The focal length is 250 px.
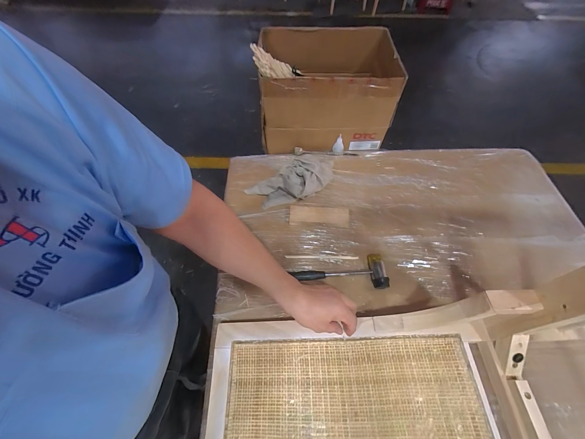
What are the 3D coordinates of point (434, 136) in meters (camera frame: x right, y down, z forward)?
(1.181, -0.693, 2.085)

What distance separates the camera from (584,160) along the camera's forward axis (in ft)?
6.029

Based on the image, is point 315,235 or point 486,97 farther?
point 486,97

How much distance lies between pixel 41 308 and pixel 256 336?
0.416m

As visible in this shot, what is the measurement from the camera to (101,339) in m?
0.219

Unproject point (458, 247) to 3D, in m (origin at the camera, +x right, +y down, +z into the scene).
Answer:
(0.434, 0.072, 0.651)

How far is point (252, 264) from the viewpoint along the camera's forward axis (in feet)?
1.361

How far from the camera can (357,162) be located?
0.816m

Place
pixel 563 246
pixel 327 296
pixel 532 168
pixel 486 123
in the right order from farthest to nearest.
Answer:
1. pixel 486 123
2. pixel 532 168
3. pixel 563 246
4. pixel 327 296

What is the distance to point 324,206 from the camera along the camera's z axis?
71.2cm

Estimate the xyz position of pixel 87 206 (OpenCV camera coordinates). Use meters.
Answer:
(-0.163, -0.010, 0.198)

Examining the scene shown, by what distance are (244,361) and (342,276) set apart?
11.35 inches

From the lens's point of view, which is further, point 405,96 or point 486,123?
point 405,96

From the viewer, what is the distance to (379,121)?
2.456 ft

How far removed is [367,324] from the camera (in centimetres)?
50.5

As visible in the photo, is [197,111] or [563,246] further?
[197,111]

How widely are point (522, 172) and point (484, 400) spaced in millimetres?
694

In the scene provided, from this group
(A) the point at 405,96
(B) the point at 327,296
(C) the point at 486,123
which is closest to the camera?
(B) the point at 327,296

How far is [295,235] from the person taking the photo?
2.232 ft

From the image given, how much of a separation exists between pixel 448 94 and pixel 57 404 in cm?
278.9

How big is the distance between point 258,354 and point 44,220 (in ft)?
1.471

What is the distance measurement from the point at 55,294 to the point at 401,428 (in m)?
0.516

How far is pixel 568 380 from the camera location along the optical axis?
506mm
